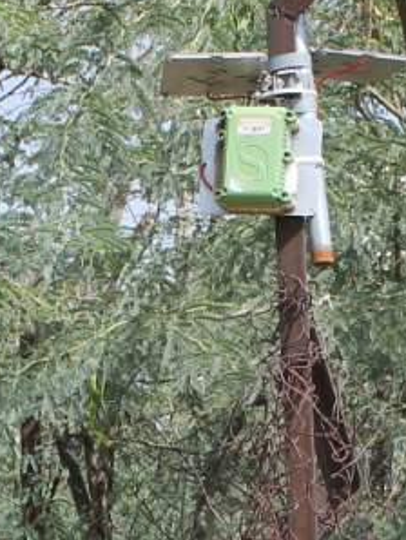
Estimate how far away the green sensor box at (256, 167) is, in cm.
254.1
